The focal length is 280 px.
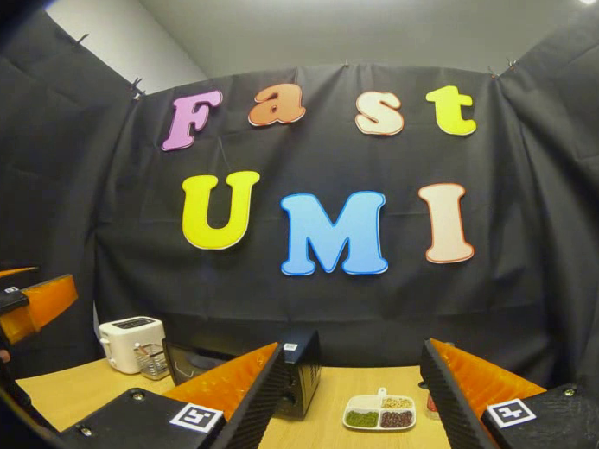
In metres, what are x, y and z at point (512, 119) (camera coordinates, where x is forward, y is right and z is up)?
(0.713, 0.747, 0.450)

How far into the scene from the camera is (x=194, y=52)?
2.059m

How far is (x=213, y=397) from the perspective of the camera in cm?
8.9

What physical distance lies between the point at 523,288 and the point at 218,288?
3.278ft

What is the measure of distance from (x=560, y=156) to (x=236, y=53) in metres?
2.639

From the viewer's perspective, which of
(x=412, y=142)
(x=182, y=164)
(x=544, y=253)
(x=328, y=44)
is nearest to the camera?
(x=544, y=253)

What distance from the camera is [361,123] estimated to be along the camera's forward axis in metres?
0.881

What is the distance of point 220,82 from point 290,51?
4.652 feet

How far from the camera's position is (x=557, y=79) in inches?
18.53

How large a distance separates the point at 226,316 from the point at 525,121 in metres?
1.297

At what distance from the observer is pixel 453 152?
0.779 metres

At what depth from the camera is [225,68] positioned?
2.309 metres

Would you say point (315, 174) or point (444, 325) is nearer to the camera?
point (444, 325)

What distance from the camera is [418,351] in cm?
68.5

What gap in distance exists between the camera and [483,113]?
772 mm

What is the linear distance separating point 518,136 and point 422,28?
5.565 feet

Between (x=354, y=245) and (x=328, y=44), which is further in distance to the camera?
(x=328, y=44)

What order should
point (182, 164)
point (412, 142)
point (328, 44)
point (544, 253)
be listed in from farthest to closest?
point (328, 44) → point (182, 164) → point (412, 142) → point (544, 253)

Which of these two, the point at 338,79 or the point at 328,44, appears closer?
the point at 338,79

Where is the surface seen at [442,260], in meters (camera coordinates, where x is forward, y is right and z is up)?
(0.723, 0.412, -0.119)

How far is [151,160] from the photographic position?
1.098 metres

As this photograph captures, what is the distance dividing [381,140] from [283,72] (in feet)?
1.939

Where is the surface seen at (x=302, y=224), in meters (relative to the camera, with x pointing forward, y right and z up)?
(0.860, 0.010, -0.002)
